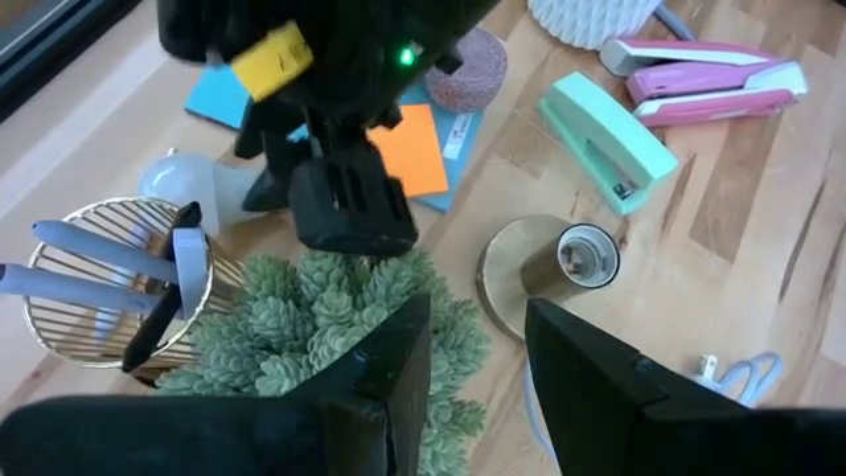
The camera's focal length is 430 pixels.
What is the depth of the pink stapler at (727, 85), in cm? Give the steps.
Actual size ≈ 16.0 cm
Endpoints: (627, 82), (806, 89)
Size in the image = √((806 − 627)² + (89 − 82)²) = 179 px
Distance from the camera = focal length × actual size / size in the image = 430 × 16.0 / 179 = 38.4 cm
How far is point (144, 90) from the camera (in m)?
0.33
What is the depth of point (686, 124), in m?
0.39
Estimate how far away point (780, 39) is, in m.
0.44
